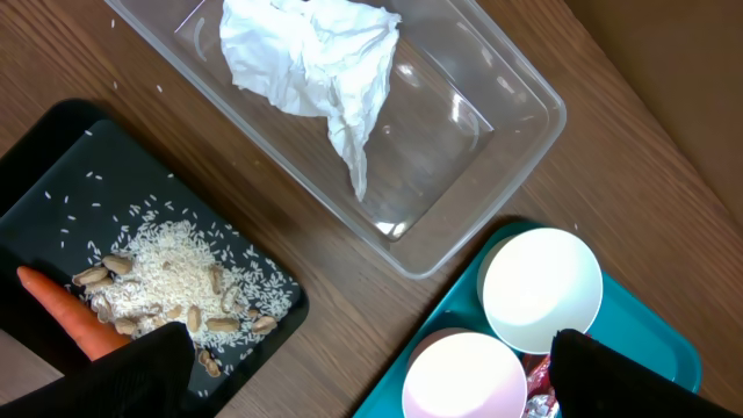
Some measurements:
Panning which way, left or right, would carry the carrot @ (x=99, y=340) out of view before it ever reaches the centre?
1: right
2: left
1: right

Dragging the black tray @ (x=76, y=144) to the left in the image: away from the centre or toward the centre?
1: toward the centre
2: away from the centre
2: away from the centre

